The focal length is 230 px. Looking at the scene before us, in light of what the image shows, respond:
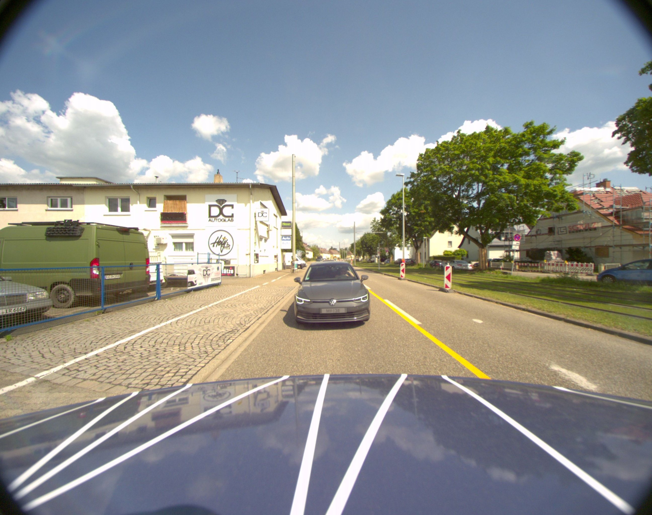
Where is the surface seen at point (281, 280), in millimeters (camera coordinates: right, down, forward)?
(-3445, 1536, 17252)

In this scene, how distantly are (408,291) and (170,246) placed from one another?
17.8 meters

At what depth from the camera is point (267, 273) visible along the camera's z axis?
21.8 m

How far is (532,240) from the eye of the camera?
32.6m

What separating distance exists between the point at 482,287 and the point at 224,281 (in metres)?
16.6

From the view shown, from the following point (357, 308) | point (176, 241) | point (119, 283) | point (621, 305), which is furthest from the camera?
point (176, 241)

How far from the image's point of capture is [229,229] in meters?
17.8

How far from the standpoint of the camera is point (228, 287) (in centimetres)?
1275

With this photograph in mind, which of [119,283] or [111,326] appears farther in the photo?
[119,283]

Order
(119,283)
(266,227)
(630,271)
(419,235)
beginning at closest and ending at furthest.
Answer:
(119,283), (630,271), (266,227), (419,235)

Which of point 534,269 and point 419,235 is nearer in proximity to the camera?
point 534,269

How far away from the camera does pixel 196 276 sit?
33.7 feet

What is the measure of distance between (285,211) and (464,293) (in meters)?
22.5

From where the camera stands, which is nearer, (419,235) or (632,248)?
(632,248)

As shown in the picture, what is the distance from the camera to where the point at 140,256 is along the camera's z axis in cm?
831

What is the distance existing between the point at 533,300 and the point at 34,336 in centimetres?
1454

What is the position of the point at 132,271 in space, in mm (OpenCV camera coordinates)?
(-6704, 410, 7880)

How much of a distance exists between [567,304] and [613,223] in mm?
26118

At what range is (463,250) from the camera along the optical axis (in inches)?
1721

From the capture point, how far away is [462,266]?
26.9m

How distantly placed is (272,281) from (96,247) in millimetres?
10110

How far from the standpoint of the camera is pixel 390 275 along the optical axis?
20736 mm

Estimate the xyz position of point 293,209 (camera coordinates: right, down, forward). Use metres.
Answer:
(-3.49, -5.25, 23.56)
